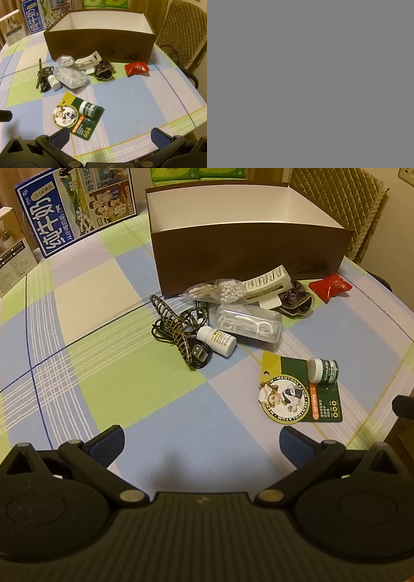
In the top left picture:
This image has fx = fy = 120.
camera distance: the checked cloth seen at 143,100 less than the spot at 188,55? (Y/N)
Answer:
Y
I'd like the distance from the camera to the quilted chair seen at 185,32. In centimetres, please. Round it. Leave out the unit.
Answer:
68
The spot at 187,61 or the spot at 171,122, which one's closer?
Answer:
spot at 171,122
